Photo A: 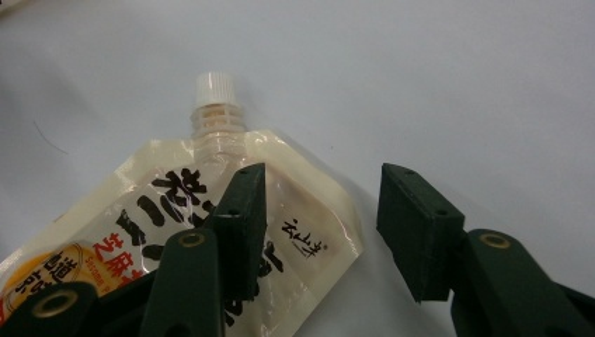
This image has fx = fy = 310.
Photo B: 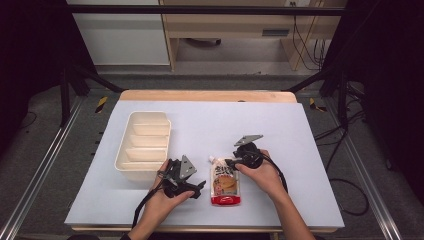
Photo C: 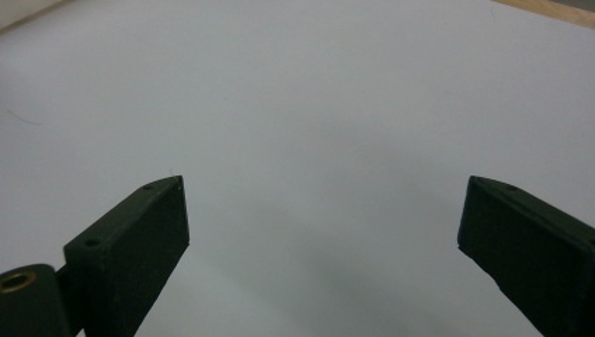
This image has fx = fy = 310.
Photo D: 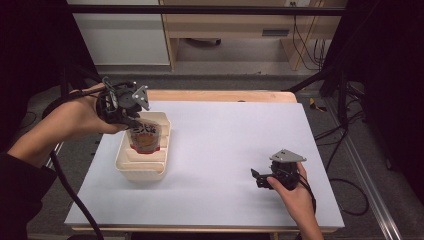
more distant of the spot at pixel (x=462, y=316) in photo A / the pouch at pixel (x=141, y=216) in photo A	pouch at pixel (x=141, y=216) in photo A
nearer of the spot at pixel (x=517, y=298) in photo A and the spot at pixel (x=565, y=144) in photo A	spot at pixel (x=517, y=298) in photo A
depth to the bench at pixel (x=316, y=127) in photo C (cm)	20.1
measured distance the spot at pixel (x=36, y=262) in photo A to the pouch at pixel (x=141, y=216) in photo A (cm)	3.9
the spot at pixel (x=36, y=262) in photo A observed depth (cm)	10.7
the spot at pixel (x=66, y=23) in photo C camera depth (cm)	26.4
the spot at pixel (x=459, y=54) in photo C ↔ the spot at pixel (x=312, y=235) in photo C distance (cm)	20.3
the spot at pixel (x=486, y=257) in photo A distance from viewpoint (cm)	6.0
